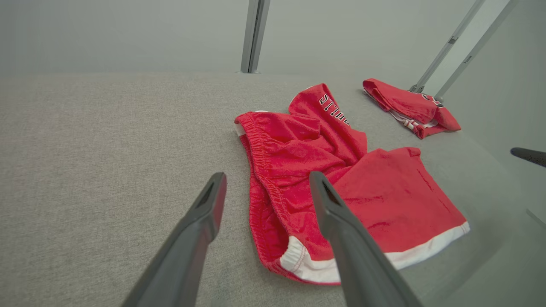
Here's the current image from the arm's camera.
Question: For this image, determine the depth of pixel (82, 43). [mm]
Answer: 515

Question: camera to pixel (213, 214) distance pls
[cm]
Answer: 8.0

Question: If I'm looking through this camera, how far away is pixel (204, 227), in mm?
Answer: 75

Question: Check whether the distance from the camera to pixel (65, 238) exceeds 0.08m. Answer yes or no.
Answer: yes

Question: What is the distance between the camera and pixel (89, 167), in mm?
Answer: 211

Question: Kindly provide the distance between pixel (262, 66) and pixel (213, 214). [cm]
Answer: 80.4

